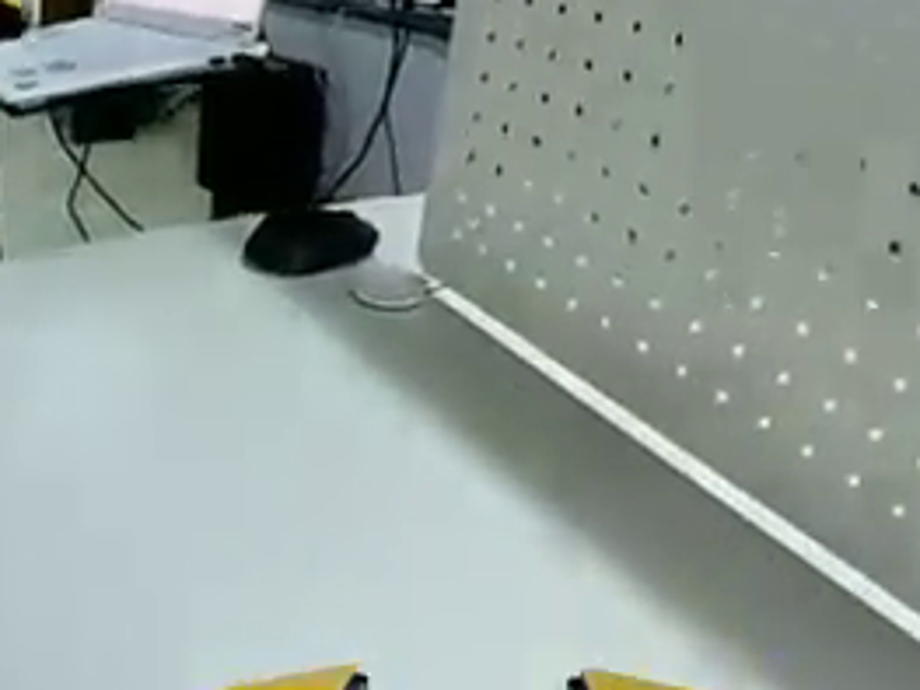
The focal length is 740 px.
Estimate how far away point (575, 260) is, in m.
0.397
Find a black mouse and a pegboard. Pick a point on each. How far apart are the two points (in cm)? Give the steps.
Black mouse: at (299, 239), depth ≈ 51.1 cm
Pegboard: at (914, 134), depth ≈ 24.2 cm
Offset across the image ≈ 28.8 cm
Depth offset = 51.1 - 24.2 = 26.9 cm
Straight-line distance = √(offset across the image² + depth offset²) = √(28.8² + 26.9²) = 39.4 cm
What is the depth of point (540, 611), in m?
0.271
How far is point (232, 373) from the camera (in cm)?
38.2
